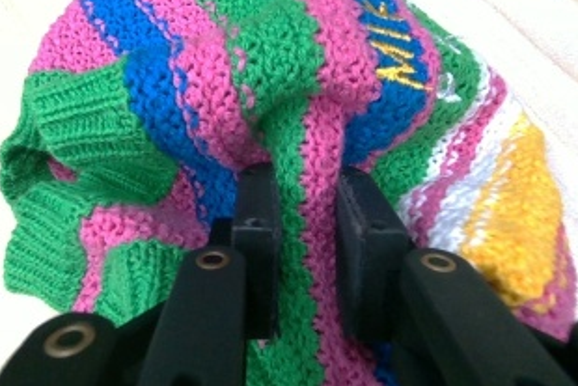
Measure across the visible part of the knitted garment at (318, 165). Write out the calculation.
Real size ≈ 15.1 cm
Opposite edges: (0, 165), (556, 165)
Apparent size = 556 - 0 = 556 px
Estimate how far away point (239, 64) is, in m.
0.08
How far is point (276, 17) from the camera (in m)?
0.09
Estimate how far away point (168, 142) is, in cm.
8.8
